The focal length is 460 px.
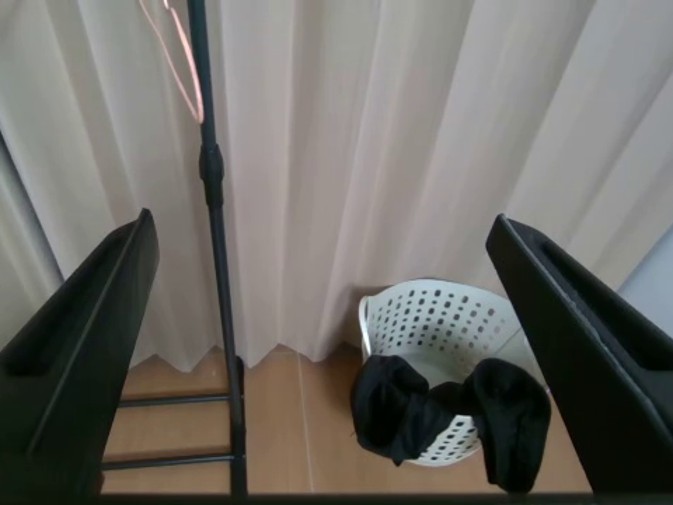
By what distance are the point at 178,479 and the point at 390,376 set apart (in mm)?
568

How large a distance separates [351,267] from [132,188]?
0.525 meters

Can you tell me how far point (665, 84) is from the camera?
83.6 centimetres

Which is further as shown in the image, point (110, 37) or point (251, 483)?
point (251, 483)

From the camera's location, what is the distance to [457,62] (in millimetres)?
748

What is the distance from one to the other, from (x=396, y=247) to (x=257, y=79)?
0.503 meters

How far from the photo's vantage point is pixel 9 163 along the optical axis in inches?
28.56

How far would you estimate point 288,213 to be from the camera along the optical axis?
1002mm

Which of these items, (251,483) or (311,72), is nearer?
(311,72)

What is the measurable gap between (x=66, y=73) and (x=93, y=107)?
2.58 inches

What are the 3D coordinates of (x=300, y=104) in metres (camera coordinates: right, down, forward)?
(-0.064, -0.263, 0.815)

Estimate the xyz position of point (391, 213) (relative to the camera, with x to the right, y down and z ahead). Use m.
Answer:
(0.118, -0.082, 1.006)

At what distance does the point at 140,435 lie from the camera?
1109 mm

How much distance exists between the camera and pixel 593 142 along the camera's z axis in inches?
35.55

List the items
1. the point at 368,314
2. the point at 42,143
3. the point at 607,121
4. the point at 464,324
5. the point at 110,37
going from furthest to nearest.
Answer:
the point at 464,324, the point at 368,314, the point at 607,121, the point at 42,143, the point at 110,37

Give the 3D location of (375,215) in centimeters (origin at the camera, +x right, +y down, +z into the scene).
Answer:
(8.3, -8.0, 101.6)

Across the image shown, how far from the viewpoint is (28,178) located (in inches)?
28.73

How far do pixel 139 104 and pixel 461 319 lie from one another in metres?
0.931

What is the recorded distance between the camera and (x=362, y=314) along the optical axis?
974mm

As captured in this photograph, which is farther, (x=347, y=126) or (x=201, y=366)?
(x=201, y=366)

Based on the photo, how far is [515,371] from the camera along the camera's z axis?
3.087 feet

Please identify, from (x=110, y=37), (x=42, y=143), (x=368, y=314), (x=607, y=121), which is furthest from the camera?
(x=368, y=314)

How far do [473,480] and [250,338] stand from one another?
0.650 meters
